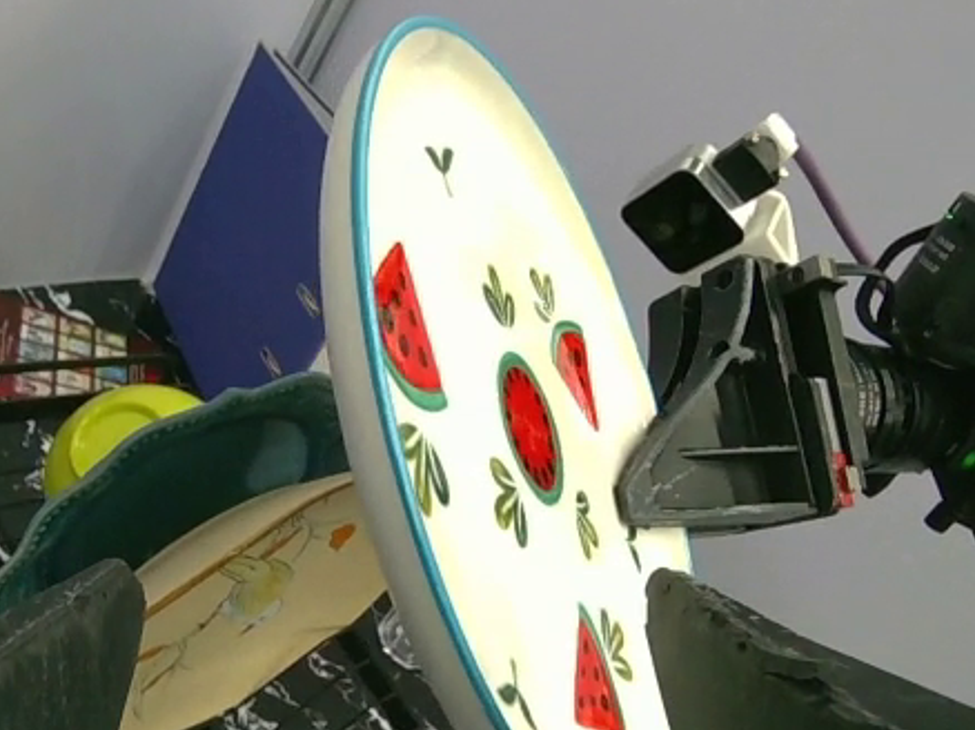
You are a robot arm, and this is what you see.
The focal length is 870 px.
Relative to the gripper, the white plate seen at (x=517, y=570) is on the right.
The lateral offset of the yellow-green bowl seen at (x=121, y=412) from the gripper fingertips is 148mm to the left.
